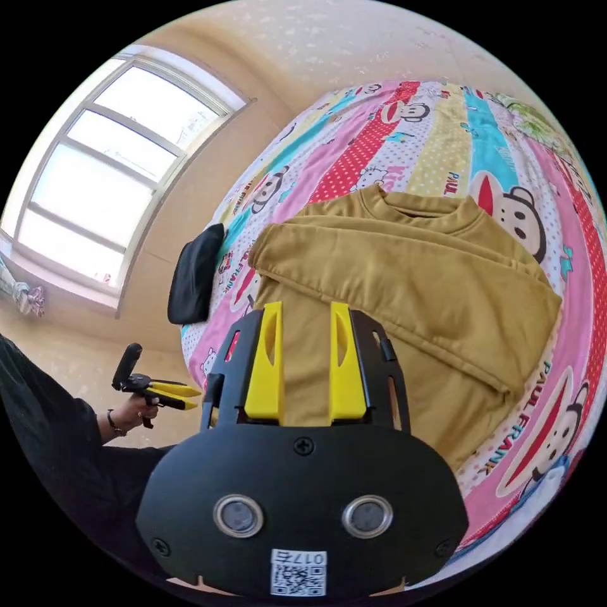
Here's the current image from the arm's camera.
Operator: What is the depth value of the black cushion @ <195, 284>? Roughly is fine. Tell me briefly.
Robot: It's about 26 inches away.
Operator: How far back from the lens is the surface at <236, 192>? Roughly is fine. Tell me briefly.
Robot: 34 inches, roughly.
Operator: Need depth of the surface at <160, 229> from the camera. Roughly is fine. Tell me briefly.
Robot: I'd estimate 46 inches.
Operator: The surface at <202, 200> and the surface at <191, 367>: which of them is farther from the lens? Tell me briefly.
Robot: My answer is the surface at <202, 200>.
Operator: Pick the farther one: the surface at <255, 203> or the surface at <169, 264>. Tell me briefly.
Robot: That would be the surface at <169, 264>.
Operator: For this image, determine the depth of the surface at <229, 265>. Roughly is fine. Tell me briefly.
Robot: Depth: 26 inches.
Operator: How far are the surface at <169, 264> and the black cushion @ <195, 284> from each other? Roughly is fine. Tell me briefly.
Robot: They're about 43 inches apart.
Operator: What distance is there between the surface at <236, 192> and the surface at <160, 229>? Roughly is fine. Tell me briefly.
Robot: Close to 37 inches.
